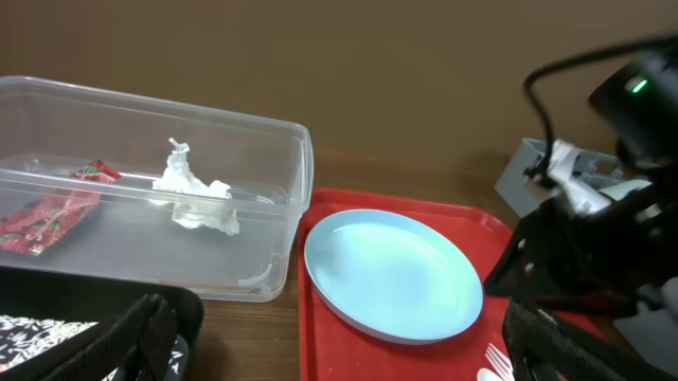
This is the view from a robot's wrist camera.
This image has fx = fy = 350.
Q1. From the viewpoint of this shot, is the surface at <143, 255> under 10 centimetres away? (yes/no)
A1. no

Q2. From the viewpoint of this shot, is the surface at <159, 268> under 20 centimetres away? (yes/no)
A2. no

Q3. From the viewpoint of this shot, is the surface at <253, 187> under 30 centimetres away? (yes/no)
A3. no

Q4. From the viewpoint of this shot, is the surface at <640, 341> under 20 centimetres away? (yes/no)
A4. no

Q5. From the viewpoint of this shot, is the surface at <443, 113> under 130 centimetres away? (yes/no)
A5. yes

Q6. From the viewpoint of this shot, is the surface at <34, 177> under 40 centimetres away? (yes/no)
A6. yes

